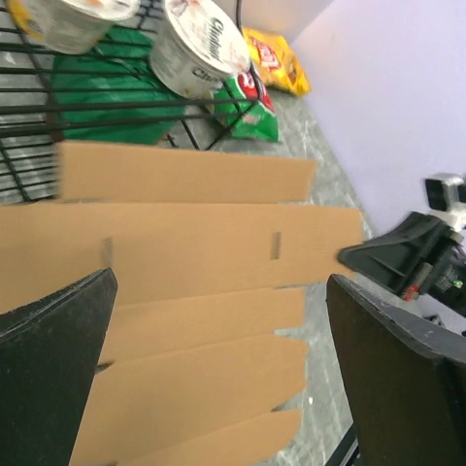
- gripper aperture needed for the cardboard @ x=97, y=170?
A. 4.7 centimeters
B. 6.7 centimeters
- A.
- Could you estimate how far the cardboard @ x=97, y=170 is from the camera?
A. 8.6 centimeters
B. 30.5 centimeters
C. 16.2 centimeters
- B.
